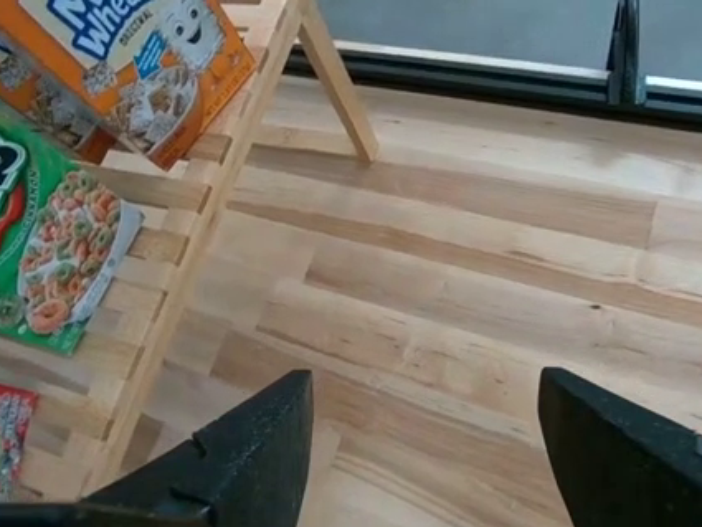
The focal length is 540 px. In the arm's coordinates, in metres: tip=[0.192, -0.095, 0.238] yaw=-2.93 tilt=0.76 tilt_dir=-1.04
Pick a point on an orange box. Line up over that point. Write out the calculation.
Orange box: at (149, 56)
Spot straight below the gripper: (515, 462)
Offset right in the image ≈ -0.122 m
Offset up in the image ≈ 0.150 m
Image right, in the arm's axes = (cos(yaw), sin(yaw)) = (cos(-2.93), sin(-2.93)) = (-0.978, -0.210)
Image up, in the arm's axes = (-sin(yaw), cos(yaw)) = (0.210, -0.978)
Move = offset right × image right + offset up × image up = -0.122 × (-0.978, -0.210) + 0.150 × (0.210, -0.978) = (0.151, -0.121) m
Goal = tip + move = (0.192, -0.095) + (0.151, -0.121) = (0.343, -0.216) m
Distance to move = √(0.151² + (-0.121)²) = 0.193 m
Lined up to begin with (within 0.02 m)? 0.193 ≥ 0.02, so no
